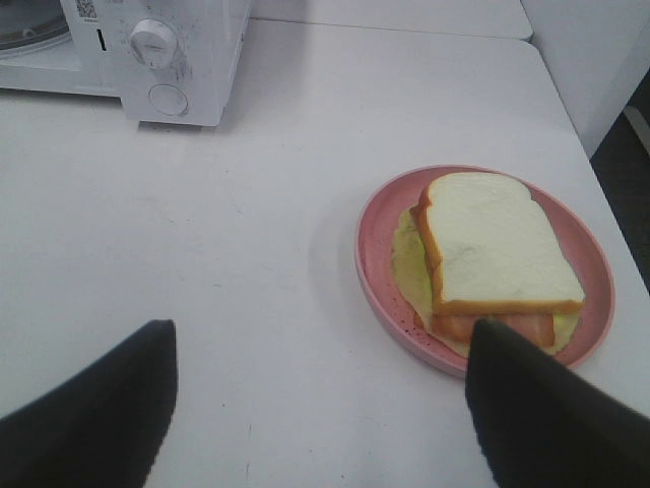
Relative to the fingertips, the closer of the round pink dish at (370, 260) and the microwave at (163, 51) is the round pink dish.
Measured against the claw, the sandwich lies right.
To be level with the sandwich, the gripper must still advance 25.3 centimetres.
